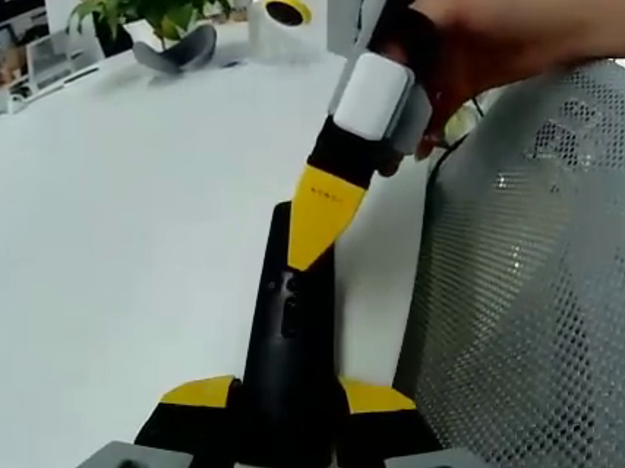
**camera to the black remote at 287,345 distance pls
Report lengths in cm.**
12.5 cm

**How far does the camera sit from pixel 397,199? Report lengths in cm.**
22.4 cm

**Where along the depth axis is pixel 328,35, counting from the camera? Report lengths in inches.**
5.9 in

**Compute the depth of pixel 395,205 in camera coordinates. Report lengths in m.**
0.219 m

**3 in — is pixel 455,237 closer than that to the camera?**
Nope

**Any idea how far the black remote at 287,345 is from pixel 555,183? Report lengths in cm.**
14.5 cm

